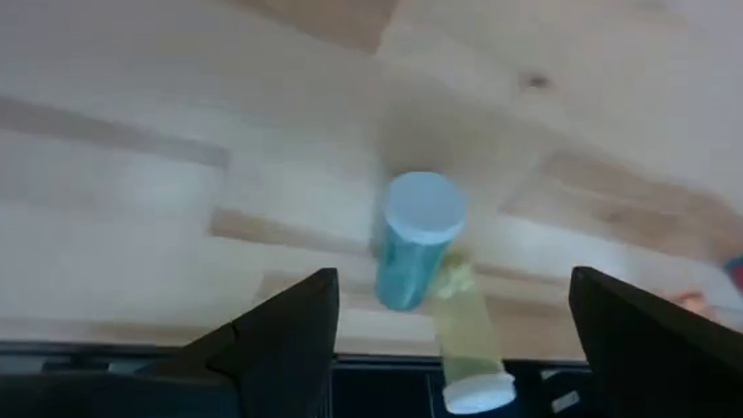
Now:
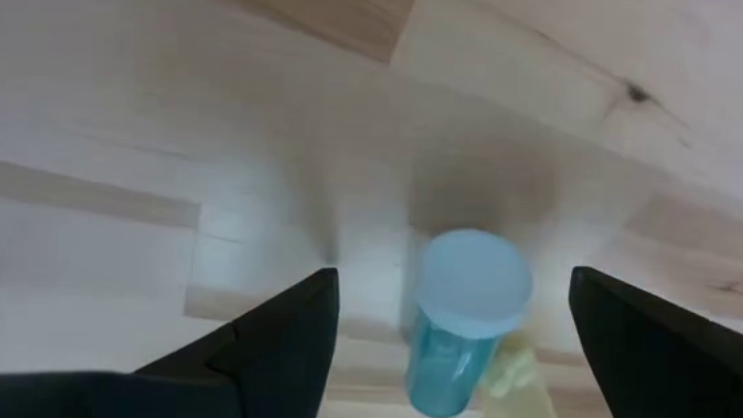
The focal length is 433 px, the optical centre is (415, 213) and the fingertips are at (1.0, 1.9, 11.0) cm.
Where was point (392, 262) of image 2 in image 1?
[365, 195]
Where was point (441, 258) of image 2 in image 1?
[401, 191]
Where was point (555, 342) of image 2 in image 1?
[489, 258]
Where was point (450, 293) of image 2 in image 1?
[407, 213]
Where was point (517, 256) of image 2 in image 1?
[455, 190]
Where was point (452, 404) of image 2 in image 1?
[411, 298]
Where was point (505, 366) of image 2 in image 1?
[451, 276]
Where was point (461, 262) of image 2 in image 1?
[415, 194]
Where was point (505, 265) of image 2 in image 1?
[446, 196]
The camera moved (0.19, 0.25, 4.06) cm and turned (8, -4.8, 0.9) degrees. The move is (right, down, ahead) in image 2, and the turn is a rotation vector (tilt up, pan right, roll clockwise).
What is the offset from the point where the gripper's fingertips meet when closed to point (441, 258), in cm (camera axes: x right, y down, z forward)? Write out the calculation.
In image 1: (401, 191)
Lens distortion: small
With the camera's turn undone = (401, 191) rotated by (-8, 4.8, -0.9) degrees = (438, 252)
Shift in y = 252 - 258 = -6 px, too small to triangulate
Estimated depth ≈ 10.0 cm
Right of the camera = (x - centre x) · depth / focal length = (441 - 415) · 10.0 / 433 = 0.6 cm
Down from the camera = (y - centre y) · depth / focal length = (258 - 213) · 10.0 / 433 = 1.0 cm
From the fingertips = (right, down, depth) - fingertips = (0.6, 1.0, 10.0) - (1.0, 1.9, 11.0) = (-0.4, -0.9, -1.0) cm
Would closing now pinch that exact spot? maybe
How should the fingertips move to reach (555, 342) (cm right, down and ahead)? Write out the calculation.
In image 1: (489, 258)
Lens distortion: small
With the camera's turn undone = (489, 258) rotated by (-8, 4.8, -0.9) degrees = (531, 320)
Shift in x = 531 - 555 = -24 px
Pixels from centre = 531 - 415 = 116 px
Depth = (focal length · move right - pixels from centre · move ahead) / shift = (433 · 0.19 - 116 · 4.06) / (-24) = (82.27 - 470.96) / (-24) = -388.69 / (-24) = 16.2 cm
Right of the camera = (x - centre x) · depth / focal length = (555 - 415) · 16.2 / 433 = 5.2 cm
Down from the camera = (y - centre y) · depth / focal length = (342 - 213) · 16.2 / 433 = 4.8 cm
From the fingertips = (right, down, depth) - fingertips = (5.2, 4.8, 16.2) - (1.0, 1.9, 11.0) = (4.2, 2.9, 5.2) cm
Would closing now pinch that exact spot? no
